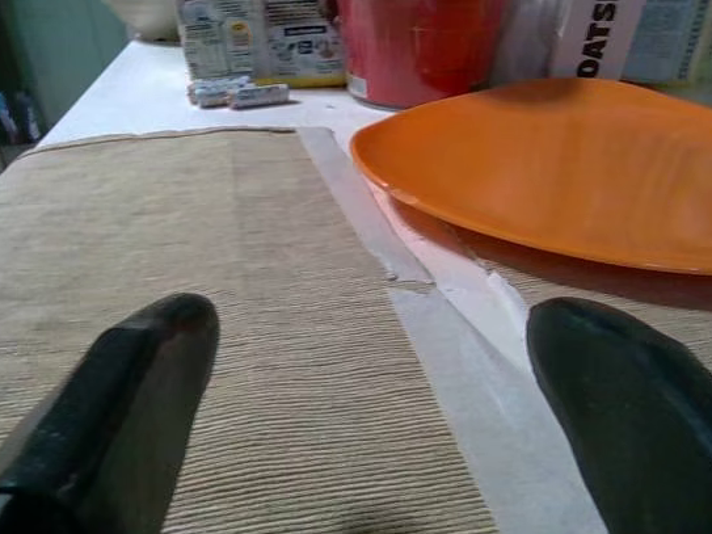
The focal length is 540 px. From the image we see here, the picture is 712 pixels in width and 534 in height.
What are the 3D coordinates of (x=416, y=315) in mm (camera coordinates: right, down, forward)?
(19, 16, 176)

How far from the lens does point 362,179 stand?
274 millimetres

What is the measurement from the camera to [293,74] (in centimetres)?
43.2

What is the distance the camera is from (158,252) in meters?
0.209

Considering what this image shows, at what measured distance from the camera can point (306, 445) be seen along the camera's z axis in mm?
130

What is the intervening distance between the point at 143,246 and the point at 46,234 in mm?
47

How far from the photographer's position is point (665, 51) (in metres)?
0.405

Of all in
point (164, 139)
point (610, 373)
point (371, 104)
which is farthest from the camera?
point (371, 104)

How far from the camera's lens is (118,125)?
1.166 ft

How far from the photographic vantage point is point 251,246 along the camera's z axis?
0.214m

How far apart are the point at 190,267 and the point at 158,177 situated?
0.315 ft

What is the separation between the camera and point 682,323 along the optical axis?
173 mm

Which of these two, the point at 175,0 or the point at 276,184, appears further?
the point at 175,0

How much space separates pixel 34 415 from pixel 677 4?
18.39 inches

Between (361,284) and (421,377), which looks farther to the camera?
(361,284)

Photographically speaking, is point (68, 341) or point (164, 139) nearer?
point (68, 341)

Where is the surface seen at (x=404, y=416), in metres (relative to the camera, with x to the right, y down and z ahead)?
(0.012, 0.039, 0.139)

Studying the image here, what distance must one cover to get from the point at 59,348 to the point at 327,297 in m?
0.085

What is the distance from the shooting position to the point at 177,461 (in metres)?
0.083

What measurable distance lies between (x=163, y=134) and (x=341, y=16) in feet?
0.501

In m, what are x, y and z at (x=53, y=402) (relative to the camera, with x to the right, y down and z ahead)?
(-0.037, 0.016, 0.064)

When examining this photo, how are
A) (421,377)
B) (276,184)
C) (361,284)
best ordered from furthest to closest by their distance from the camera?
(276,184) > (361,284) > (421,377)
